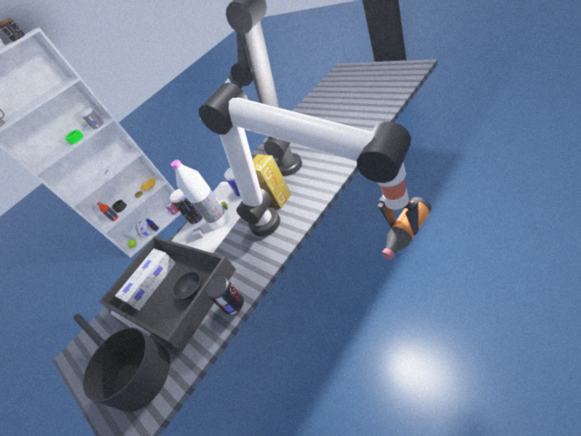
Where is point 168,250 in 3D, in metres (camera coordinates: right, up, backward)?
(-0.487, -0.129, -1.366)

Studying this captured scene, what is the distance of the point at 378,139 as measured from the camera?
0.697 m

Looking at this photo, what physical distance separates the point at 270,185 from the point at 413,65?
99.1cm

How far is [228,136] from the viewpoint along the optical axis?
89.7cm

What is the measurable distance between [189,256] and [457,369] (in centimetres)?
118.1

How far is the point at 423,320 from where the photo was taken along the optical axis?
1.591m

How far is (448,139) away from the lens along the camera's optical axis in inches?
91.57

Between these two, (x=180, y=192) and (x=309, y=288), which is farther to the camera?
(x=309, y=288)

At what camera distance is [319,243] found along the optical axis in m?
2.132

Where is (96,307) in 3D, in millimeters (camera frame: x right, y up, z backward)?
(-1430, -655, -2510)

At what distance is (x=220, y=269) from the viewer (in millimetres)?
1105

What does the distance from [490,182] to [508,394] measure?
3.759 ft

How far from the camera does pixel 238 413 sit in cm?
161.8

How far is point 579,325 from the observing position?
1358 mm

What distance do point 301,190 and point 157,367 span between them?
2.500 feet

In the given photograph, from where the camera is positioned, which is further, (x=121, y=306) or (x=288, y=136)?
(x=121, y=306)

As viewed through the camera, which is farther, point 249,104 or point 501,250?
point 501,250

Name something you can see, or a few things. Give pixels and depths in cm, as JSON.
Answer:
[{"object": "box", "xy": [271, 179], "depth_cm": 121.4}, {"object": "bottle", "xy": [200, 195], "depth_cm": 122.9}, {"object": "jar", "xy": [185, 207], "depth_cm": 135.4}]
